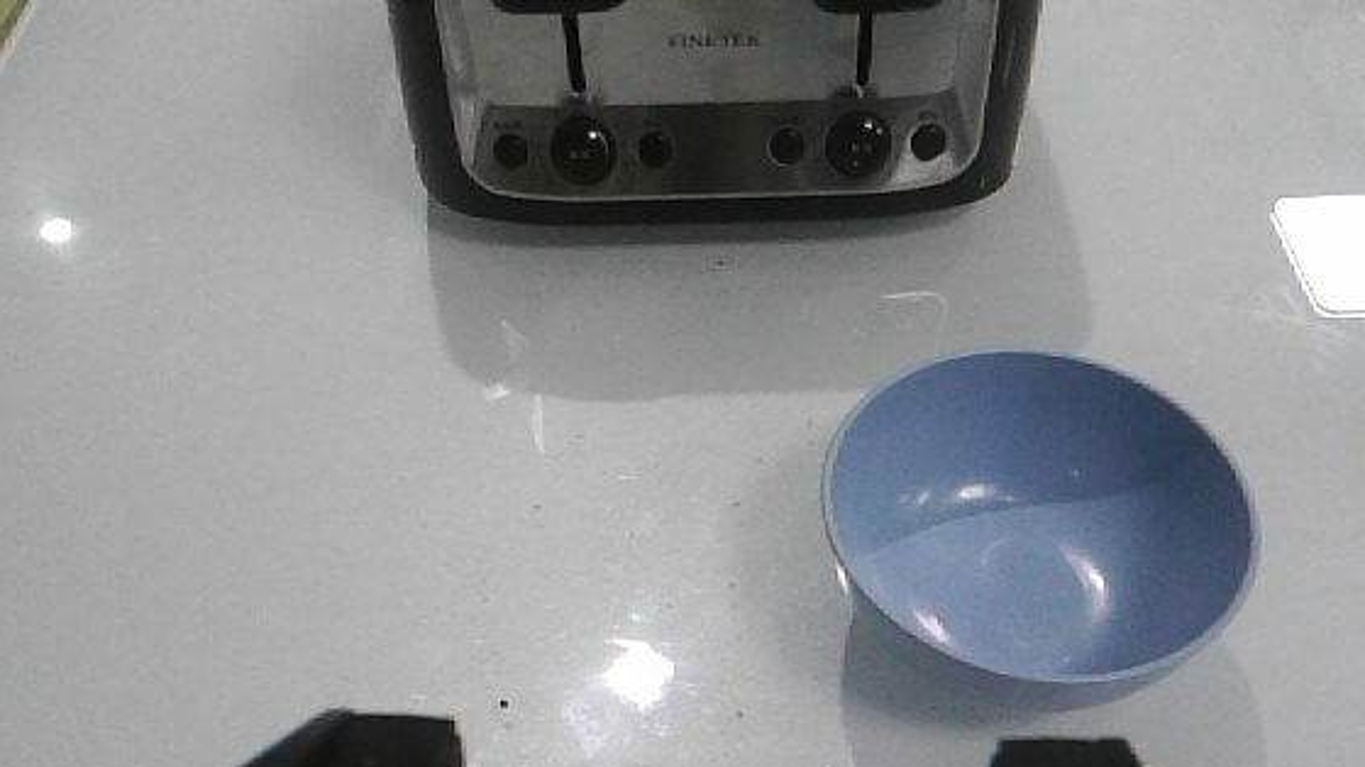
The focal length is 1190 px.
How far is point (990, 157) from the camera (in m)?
0.511
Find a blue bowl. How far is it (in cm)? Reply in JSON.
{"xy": [1036, 514], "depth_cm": 43.1}
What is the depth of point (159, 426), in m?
0.468
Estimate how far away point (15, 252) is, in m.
0.530
